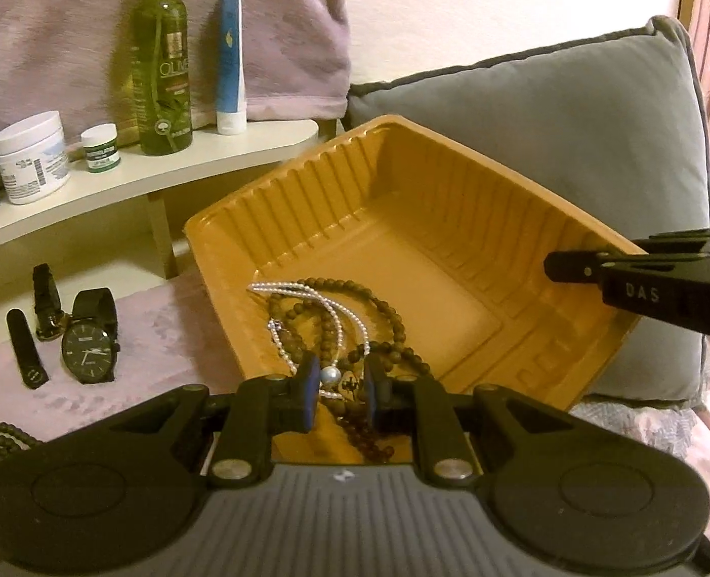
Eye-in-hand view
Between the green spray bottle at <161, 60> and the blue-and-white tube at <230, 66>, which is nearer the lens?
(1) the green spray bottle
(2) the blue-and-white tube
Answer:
1
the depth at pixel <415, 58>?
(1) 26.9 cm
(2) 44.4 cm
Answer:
2
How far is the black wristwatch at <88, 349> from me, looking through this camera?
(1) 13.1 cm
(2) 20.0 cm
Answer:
2
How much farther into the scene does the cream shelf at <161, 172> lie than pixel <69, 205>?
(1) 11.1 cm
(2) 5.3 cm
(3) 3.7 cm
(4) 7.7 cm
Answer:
3
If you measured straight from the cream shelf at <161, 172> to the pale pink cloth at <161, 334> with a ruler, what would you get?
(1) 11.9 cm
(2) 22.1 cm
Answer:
1
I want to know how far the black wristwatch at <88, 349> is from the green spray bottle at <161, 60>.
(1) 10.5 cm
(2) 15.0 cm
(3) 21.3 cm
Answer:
3
